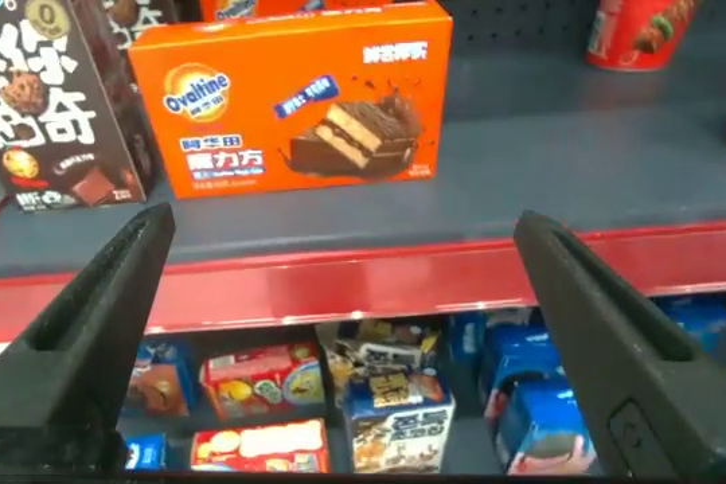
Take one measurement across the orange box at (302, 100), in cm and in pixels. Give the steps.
Physical size ≈ 17.3 cm
Edge pixels: (149, 114), (444, 88)
Size in pixels = √((444 − 149)² + (114 − 88)²) = 296 px
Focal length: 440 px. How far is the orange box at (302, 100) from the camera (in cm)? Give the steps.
Depth = focal length × physical size / size in pixels = 440 × 17.3 / 296 = 25.7 cm
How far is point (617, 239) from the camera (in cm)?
23.7
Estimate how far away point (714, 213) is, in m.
0.246
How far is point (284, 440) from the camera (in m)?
0.508
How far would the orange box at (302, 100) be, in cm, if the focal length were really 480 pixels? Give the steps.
Depth = focal length × physical size / size in pixels = 480 × 17.3 / 296 = 28.1 cm
